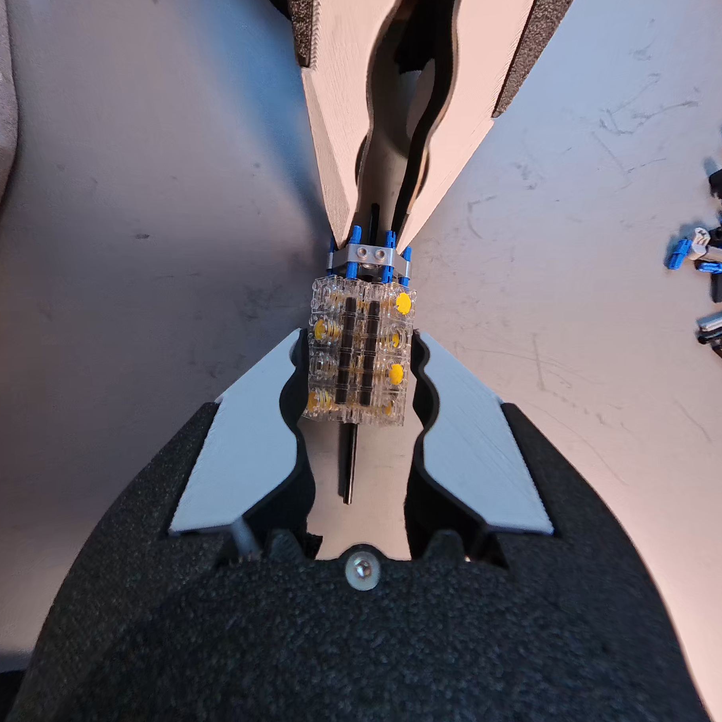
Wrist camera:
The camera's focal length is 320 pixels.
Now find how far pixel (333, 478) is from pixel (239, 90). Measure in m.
about 0.207 metres

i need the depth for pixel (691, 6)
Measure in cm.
about 17.9 centimetres

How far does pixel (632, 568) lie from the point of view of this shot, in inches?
about 2.2 inches

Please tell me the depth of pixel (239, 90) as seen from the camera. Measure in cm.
about 16.8 centimetres

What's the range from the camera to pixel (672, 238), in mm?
about 176 millimetres

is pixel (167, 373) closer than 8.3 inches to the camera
yes

